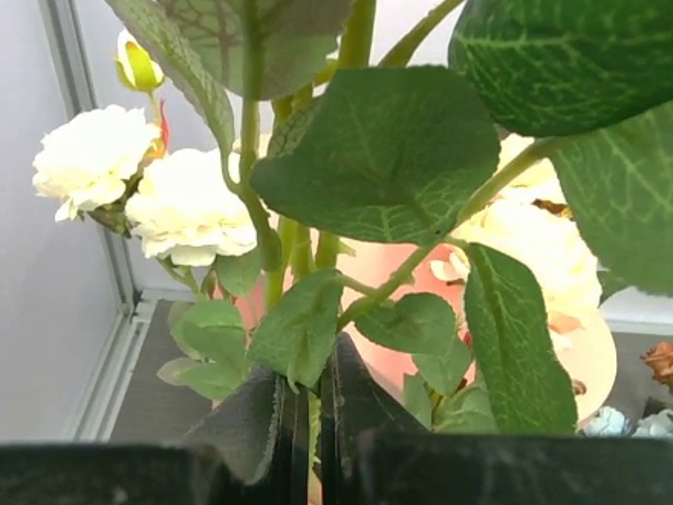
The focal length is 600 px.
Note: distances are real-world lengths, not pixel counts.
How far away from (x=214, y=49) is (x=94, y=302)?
31.41 inches

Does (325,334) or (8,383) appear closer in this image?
(325,334)

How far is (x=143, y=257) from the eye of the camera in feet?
2.884

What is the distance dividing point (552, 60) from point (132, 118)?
294mm

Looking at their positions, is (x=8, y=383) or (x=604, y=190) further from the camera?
(x=8, y=383)

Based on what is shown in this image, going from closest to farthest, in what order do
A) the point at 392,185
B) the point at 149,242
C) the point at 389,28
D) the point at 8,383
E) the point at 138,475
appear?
the point at 138,475
the point at 392,185
the point at 149,242
the point at 8,383
the point at 389,28

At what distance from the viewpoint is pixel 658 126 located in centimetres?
6.5

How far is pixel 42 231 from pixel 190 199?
440 millimetres

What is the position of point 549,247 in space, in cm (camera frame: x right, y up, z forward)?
(9.1, 0.2, 25.9)

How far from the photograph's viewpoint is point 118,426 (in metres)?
0.740

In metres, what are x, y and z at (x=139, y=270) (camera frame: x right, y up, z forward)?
(-0.294, -0.027, 0.892)

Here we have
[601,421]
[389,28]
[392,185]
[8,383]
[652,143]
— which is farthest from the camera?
[601,421]

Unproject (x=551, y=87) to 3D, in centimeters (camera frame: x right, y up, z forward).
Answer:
(2.5, 1.9, 7.0)

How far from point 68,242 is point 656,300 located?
33.40 inches

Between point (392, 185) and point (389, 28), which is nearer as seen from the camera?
point (392, 185)

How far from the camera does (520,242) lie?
0.260 metres

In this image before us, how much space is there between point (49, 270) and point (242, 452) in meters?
0.693

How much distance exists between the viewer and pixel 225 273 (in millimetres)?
330

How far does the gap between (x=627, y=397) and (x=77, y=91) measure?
2.675 ft

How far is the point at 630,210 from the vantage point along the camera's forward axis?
7.2 centimetres

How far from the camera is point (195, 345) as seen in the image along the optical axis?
1.098ft

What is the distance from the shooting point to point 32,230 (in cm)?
64.4

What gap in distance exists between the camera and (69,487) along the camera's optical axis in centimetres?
3.2
